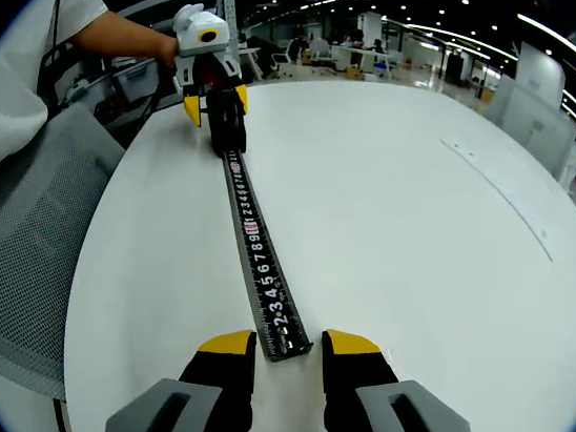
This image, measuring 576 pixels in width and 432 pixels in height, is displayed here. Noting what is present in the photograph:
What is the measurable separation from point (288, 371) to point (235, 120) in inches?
10.64

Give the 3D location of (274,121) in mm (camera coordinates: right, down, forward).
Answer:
(-23, -167, 368)

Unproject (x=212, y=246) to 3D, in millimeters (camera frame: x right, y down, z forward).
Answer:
(-62, 25, 177)

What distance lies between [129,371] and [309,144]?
0.319 meters

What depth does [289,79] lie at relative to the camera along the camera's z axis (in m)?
3.473

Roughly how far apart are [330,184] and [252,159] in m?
0.109

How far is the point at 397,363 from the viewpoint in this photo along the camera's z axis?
0.108m

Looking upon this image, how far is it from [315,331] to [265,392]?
52 millimetres

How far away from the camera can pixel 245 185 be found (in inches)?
8.87

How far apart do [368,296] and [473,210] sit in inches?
7.07

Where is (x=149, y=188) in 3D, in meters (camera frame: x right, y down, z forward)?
(-0.175, -0.035, 0.243)

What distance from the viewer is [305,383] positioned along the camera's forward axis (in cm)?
10.5

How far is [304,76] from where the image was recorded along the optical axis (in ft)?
11.755

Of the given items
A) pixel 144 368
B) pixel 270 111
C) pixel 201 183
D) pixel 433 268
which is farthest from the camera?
pixel 270 111

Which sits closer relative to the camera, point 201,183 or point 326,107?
point 201,183

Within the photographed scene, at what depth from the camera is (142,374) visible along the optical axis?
0.101 metres

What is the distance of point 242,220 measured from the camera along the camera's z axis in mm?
189

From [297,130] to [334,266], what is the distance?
24.1 cm

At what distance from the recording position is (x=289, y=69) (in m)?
3.966

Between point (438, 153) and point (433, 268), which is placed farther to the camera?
point (438, 153)

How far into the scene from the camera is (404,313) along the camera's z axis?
13.1cm

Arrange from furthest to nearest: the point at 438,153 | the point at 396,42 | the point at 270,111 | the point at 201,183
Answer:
the point at 396,42
the point at 270,111
the point at 438,153
the point at 201,183

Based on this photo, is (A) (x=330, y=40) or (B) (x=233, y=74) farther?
(A) (x=330, y=40)
